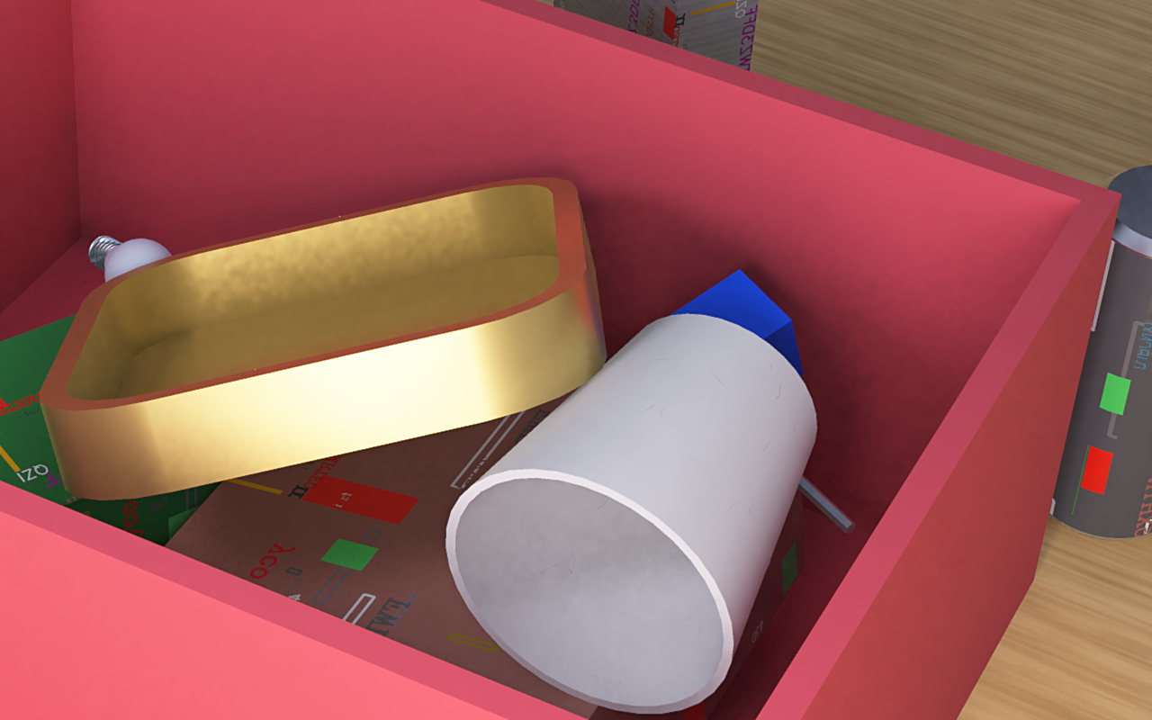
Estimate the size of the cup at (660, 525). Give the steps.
Physical size ≈ 11.6 cm
Edges: (515, 659), (807, 392)
Apparent size = √((807 − 515)² + (659 − 392)²) = 396 px
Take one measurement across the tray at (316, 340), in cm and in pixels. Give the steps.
Physical size ≈ 16.7 cm
Edges: (41, 403), (596, 276)
Apparent size = √((596 − 41)² + (403 − 276)²) = 569 px
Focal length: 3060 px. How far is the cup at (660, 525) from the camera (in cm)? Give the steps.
Depth = focal length × physical size ÷ apparent size = 3060 × 11.6 ÷ 396 = 89.6 cm
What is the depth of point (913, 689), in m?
0.927
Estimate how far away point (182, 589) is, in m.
0.807
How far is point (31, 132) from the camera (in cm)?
112.4
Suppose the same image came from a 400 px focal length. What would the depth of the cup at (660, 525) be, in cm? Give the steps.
Depth = focal length × physical size ÷ apparent size = 400 × 11.6 ÷ 396 = 11.7 cm
